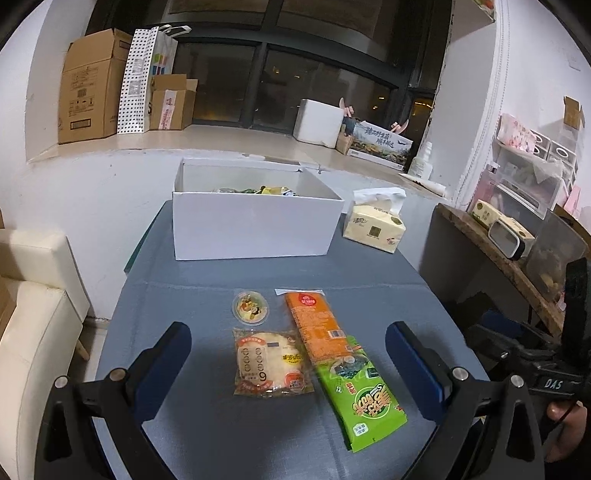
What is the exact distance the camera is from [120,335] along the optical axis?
21.2cm

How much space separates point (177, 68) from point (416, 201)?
1.113 metres

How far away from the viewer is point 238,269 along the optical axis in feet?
1.224

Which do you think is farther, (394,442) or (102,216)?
(102,216)

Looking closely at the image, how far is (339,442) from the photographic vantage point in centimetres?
17.4

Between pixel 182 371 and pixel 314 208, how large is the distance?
0.311 m

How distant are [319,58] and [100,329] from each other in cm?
153.3

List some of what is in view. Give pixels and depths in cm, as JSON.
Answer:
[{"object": "orange packet", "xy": [316, 326], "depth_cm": 28.1}, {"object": "green packet", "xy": [358, 392], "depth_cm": 21.3}, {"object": "grey-blue counter", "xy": [202, 296], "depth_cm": 30.5}, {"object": "white box", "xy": [252, 225], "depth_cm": 36.8}]

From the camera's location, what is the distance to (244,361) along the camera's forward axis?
0.224 meters

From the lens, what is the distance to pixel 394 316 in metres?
0.359

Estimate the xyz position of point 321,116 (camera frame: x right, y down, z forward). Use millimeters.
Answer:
(106, -492, 846)

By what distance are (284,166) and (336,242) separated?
0.714 ft

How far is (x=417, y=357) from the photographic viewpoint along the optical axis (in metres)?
0.076

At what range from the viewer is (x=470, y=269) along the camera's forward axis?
1.023 meters

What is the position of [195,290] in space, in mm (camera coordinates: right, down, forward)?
(-143, 71, 311)

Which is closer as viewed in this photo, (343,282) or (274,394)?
(274,394)

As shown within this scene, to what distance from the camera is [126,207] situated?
50.7cm
